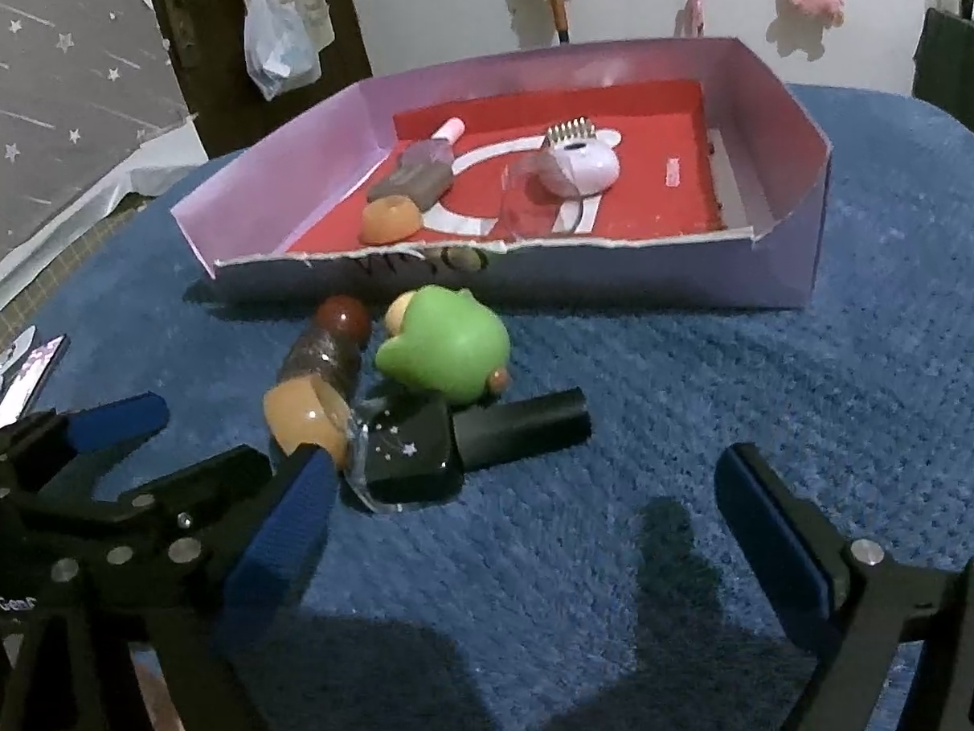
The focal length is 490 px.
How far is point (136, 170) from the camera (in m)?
0.663
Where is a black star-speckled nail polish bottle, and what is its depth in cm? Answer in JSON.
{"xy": [441, 445], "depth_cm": 14.0}
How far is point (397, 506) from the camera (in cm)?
14.4
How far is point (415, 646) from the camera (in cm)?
10.9
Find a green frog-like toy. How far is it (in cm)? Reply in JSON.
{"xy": [445, 352], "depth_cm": 15.9}
